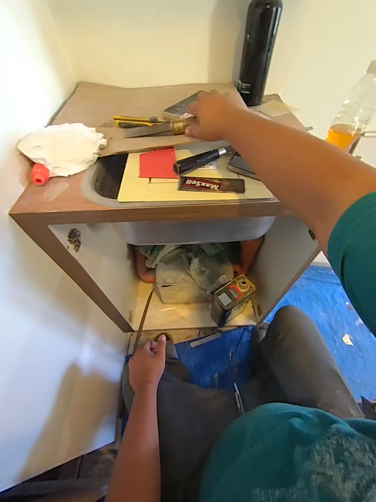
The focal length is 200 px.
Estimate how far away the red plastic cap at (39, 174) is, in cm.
43.3
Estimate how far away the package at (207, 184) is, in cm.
41.6
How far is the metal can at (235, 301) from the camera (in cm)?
93.5
